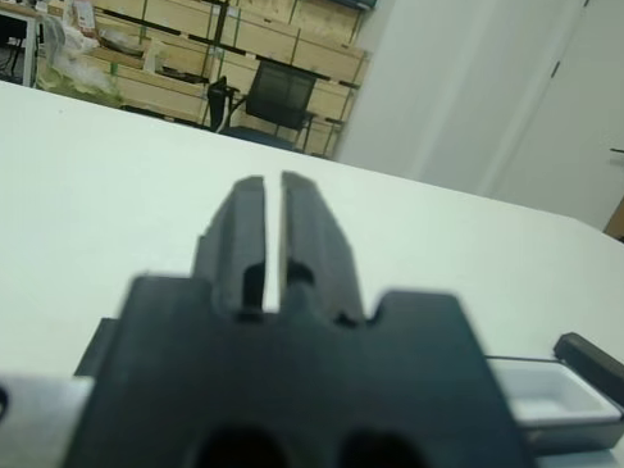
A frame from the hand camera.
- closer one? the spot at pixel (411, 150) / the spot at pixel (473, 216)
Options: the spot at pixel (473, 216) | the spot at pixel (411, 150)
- the spot at pixel (473, 216)
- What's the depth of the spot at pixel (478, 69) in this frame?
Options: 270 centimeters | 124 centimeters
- 270 centimeters
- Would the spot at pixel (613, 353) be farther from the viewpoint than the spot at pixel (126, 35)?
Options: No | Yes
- No
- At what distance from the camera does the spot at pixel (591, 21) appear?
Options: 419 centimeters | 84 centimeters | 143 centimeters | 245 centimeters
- 245 centimeters
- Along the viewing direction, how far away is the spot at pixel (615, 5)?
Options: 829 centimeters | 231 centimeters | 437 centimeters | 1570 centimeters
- 231 centimeters
